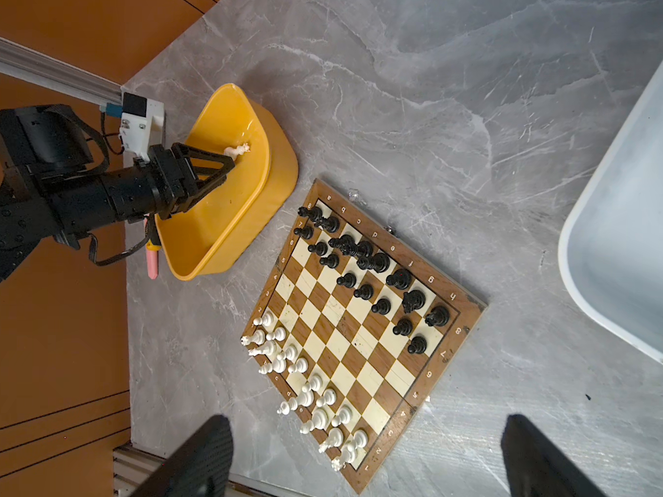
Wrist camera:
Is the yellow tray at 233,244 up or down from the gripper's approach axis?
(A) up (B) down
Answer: B
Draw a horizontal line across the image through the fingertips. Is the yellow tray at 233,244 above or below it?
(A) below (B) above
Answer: B
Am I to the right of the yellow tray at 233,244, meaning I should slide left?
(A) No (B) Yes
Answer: B
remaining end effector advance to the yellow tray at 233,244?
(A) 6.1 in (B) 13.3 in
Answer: B
